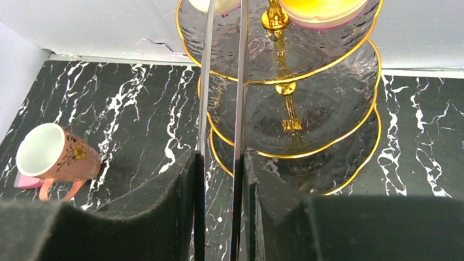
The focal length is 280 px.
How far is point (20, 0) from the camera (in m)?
0.517
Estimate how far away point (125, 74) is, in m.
0.570
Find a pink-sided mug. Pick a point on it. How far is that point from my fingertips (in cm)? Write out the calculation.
Where the fingertips would meet: at (219, 154), depth ≈ 14.9 cm
Pink-sided mug: at (57, 157), depth ≈ 39.5 cm
Ahead = object depth - fingertip depth = 39.5 - 14.9 = 24.6 cm
Right of the fingertips ≈ -24.1 cm
Down from the fingertips ≈ 3.3 cm
Total distance = sqrt(ahead^2 + right^2 + down^2) = sqrt(24.6^2 + (-24.1)^2 + 3.3^2) = 34.6 cm
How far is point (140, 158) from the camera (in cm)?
48.1
